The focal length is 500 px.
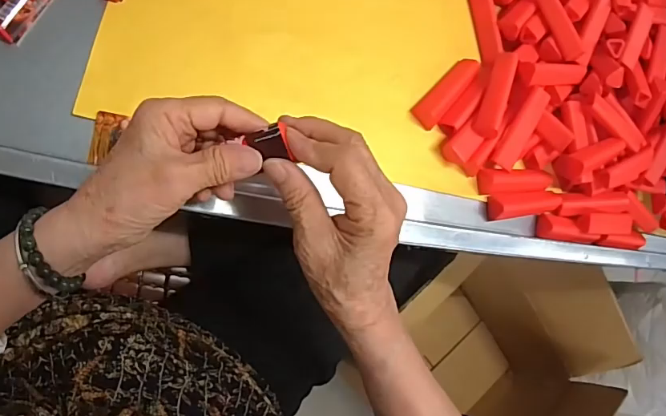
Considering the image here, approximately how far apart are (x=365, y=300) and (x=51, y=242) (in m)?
0.183

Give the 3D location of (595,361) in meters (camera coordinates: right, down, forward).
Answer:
(0.543, 0.330, 0.894)

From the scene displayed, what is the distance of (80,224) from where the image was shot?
245 millimetres

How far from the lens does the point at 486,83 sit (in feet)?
1.432

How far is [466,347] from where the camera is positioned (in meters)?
1.094

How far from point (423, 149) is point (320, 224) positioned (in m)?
0.189

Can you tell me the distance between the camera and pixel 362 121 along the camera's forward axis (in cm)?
41.4

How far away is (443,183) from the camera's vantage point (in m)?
0.439

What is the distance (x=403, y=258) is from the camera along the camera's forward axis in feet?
2.024

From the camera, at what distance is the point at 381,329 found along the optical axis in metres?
0.305

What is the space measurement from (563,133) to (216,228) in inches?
15.84

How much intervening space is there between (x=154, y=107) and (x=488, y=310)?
0.975m

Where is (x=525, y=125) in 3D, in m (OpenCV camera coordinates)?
(0.181, -0.075, 0.435)

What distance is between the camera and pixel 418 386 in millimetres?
319

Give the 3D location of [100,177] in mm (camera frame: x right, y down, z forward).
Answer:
(-126, -15, 248)

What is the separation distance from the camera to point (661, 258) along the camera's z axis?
51.6 centimetres

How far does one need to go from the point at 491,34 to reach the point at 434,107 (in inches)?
4.14
